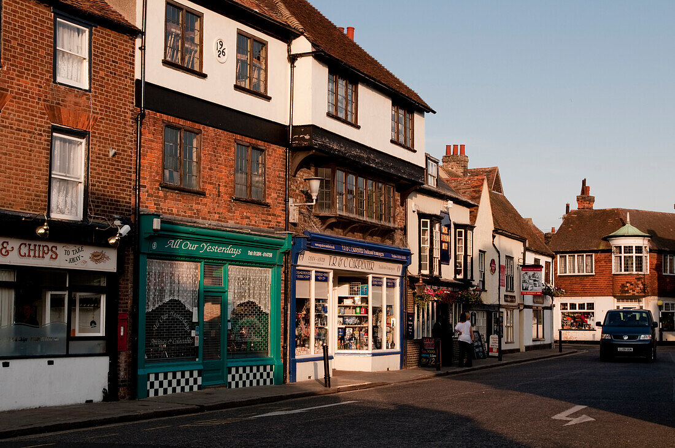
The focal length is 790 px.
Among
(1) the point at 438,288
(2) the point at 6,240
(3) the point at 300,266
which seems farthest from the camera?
(1) the point at 438,288

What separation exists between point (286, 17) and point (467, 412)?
44.4 ft

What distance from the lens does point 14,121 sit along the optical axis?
1503 cm

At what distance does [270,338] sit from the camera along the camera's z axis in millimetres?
21516

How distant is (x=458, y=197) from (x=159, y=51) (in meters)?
19.0

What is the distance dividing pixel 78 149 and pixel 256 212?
581cm

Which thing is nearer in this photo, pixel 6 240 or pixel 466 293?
pixel 6 240

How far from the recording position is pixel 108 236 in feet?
54.1

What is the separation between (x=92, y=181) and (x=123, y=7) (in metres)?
4.14

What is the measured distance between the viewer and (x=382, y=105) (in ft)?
88.0

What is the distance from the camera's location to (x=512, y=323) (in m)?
43.6

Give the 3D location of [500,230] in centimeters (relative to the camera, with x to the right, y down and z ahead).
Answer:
(841, 32, 4097)

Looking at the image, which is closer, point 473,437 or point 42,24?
point 473,437

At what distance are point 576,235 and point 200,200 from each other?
168ft

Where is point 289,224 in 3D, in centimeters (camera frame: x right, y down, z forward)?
(-135, 2, 2230)

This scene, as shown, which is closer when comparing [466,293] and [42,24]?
[42,24]

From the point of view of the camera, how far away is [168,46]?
18.5 m

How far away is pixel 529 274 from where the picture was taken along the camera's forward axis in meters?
43.3

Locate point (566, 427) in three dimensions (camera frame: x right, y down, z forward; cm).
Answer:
(364, 325, 1266)

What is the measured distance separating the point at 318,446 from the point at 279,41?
14.1 metres

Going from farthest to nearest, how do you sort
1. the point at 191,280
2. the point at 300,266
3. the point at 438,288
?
the point at 438,288 > the point at 300,266 > the point at 191,280

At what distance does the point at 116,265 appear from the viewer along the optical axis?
16781mm

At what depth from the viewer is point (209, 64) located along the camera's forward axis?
19547 mm
